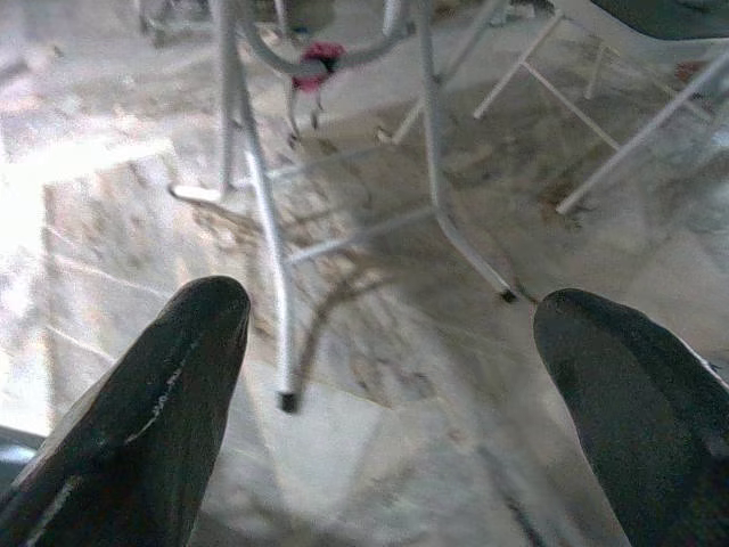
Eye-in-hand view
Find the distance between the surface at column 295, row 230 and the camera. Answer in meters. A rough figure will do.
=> It's roughly 1.00 meters from the lens.
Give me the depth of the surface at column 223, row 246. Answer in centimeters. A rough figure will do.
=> Roughly 96 centimeters.
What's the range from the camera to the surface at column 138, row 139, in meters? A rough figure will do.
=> About 1.14 meters from the camera.
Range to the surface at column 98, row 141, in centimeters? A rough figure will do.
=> Close to 112 centimeters.
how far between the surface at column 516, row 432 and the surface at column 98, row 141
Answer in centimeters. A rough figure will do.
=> Just about 113 centimeters.
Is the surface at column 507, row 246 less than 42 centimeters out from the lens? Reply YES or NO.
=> NO.
